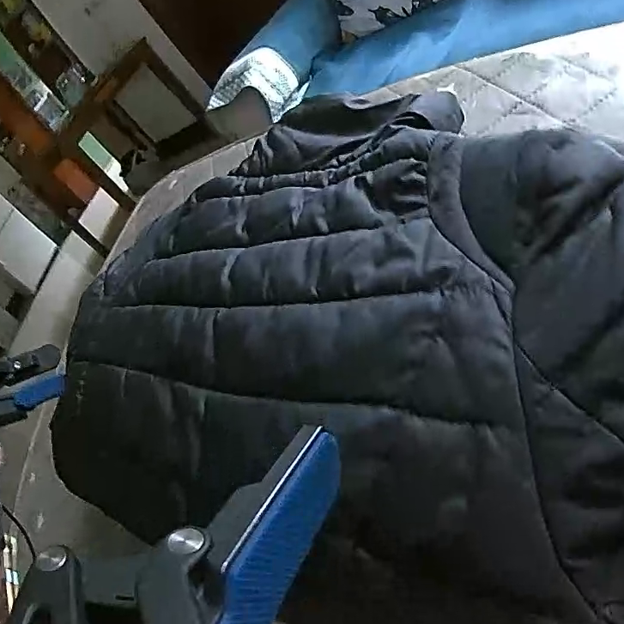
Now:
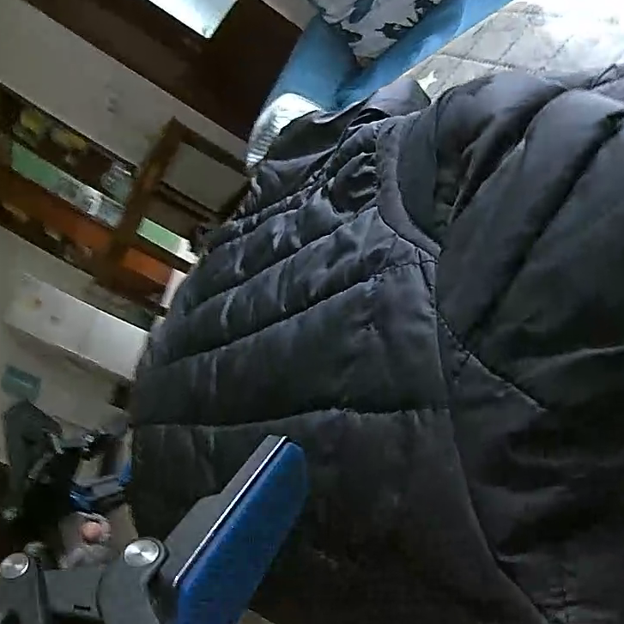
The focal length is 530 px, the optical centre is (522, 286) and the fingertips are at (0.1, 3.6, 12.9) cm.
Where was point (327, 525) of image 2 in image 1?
[367, 517]
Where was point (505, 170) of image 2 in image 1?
[593, 235]
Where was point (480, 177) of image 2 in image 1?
[564, 232]
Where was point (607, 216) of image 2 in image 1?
out of view
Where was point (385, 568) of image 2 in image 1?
[431, 564]
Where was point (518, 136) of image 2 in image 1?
[601, 205]
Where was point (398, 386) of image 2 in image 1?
[469, 403]
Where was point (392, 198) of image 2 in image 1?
[455, 218]
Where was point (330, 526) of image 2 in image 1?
[371, 519]
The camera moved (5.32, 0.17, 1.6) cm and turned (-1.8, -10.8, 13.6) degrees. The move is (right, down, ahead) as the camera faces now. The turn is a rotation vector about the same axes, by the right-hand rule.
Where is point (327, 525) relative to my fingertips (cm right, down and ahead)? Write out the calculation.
In image 1: (367, 517)
Lens distortion: too large to triangulate
Depth by eye ~ 12.9 cm
Right of the camera ~ -5.4 cm
Down from the camera ~ 6.6 cm
From the fingertips = (right, down, depth) - fingertips = (-5.4, 6.6, 12.9) - (0.1, 3.6, 12.9) = (-5.5, 3.0, 0.0) cm
Between the fingers? no
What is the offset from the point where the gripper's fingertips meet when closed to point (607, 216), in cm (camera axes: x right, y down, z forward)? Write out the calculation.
In image 1: out of view, so can't triangulate
Depth by eye ~ 11.0 cm
Right of the camera = (x - centre x) * depth / focal length = (607 - 522) * 11.0 / 530 = 1.8 cm
Down from the camera = (y - centre y) * depth / focal length = (216 - 286) * 11.0 / 530 = -1.5 cm
From the fingertips = (right, down, depth) - fingertips = (1.8, -1.5, 11.0) - (0.1, 3.6, 12.9) = (1.7, -5.1, -1.9) cm
Between the fingers? no
